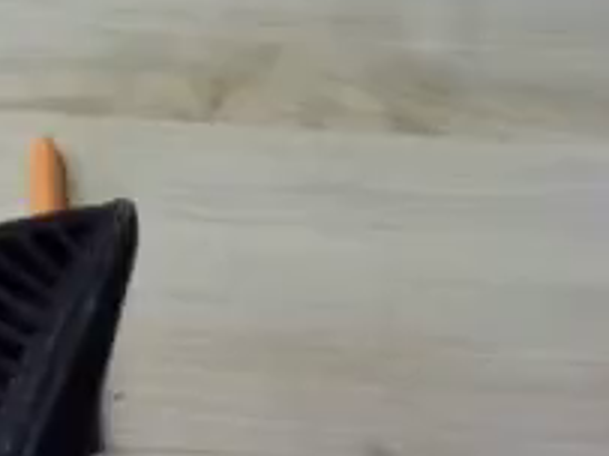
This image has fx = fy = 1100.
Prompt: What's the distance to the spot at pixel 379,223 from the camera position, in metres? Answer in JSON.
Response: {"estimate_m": 0.379}

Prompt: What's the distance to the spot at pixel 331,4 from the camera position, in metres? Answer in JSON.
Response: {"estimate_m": 0.451}

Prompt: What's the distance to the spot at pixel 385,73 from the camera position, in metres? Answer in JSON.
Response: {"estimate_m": 0.424}

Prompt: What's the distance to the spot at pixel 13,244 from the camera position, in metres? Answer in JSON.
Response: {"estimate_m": 0.167}

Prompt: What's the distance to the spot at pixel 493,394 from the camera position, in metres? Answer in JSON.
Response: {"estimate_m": 0.338}

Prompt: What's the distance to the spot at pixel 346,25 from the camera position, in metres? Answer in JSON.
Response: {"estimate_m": 0.441}

